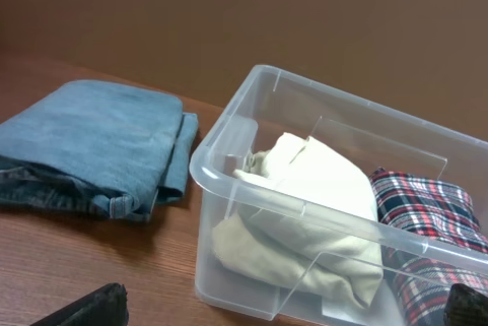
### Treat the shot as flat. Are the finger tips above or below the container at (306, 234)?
Below.

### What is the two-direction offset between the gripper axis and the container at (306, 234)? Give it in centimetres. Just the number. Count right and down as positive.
1.2, 4.9

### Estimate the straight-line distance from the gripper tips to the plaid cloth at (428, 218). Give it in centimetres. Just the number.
29.9

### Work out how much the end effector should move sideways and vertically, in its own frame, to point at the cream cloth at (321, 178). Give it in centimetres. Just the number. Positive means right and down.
3.4, 7.6

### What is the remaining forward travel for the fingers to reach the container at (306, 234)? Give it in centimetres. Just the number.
10.4

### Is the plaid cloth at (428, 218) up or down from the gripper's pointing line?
down

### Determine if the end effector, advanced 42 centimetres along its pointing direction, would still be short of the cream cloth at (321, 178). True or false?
False.

